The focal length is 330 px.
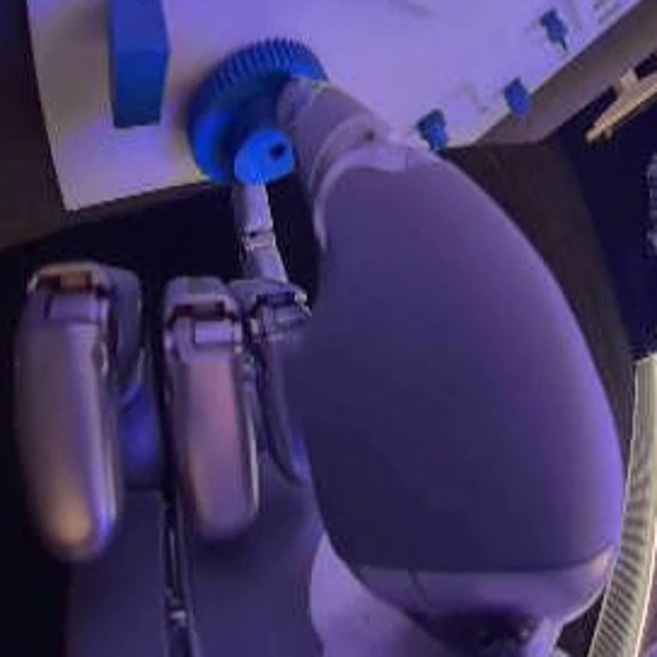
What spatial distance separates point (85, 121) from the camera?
80 mm

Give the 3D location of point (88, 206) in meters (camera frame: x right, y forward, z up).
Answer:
(-0.113, 0.122, 0.040)

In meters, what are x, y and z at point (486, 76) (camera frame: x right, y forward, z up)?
(0.114, 0.182, 0.139)

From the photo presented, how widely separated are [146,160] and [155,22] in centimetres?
7.6

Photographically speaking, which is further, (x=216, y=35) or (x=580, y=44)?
(x=580, y=44)

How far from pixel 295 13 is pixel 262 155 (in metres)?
0.05

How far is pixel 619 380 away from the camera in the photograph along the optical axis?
1377mm

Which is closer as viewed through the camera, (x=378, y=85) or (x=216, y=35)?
(x=216, y=35)

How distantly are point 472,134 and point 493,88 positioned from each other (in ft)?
0.30

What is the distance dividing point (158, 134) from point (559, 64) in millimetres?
333

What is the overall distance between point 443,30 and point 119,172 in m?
0.16

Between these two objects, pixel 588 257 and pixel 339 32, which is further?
pixel 588 257

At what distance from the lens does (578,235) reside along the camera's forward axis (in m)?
1.40

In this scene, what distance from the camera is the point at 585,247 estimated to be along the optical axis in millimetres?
1432

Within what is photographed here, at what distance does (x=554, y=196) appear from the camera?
1299 millimetres

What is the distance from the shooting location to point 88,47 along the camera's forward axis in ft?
0.19

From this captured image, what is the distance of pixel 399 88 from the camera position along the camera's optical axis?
0.511 ft

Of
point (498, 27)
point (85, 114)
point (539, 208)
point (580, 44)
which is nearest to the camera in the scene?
point (85, 114)

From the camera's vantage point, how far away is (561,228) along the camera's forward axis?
126.4 centimetres

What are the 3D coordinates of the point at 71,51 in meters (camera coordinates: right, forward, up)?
(-0.071, 0.056, 0.054)

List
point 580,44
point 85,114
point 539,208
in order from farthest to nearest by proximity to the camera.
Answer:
point 539,208, point 580,44, point 85,114

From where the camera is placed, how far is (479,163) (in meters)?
0.94

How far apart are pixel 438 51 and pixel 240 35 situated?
0.11 meters
